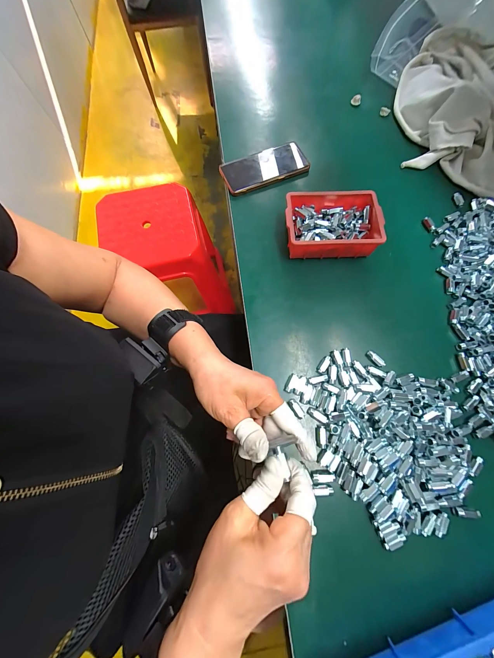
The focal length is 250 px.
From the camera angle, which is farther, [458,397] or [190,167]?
[190,167]

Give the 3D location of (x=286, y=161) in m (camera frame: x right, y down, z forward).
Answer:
(0.079, -0.327, 0.447)

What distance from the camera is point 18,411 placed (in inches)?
5.73

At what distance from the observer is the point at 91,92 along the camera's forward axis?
1.662m

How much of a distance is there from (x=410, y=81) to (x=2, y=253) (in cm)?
77.5

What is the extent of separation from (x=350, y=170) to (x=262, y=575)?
0.640 metres

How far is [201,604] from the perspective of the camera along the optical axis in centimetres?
18.3

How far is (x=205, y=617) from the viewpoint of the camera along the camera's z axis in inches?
7.06

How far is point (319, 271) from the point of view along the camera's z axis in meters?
0.401

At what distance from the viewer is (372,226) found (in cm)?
38.2

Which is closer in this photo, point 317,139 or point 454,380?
point 454,380

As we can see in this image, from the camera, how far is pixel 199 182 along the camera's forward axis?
1443 millimetres

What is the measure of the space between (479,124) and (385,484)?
63.7cm

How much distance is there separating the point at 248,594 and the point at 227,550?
2.6cm

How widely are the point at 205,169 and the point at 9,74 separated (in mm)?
927

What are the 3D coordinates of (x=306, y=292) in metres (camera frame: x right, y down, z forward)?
(0.099, -0.064, 0.391)

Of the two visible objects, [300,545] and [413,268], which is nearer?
[300,545]

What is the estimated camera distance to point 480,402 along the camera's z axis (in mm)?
341

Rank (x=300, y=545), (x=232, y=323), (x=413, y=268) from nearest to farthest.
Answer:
(x=300, y=545) < (x=413, y=268) < (x=232, y=323)

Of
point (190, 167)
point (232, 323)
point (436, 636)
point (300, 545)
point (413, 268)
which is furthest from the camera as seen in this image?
point (190, 167)

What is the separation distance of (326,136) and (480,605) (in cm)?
80.8

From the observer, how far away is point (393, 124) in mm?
484

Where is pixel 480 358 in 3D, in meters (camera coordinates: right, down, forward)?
(0.347, 0.039, 0.352)
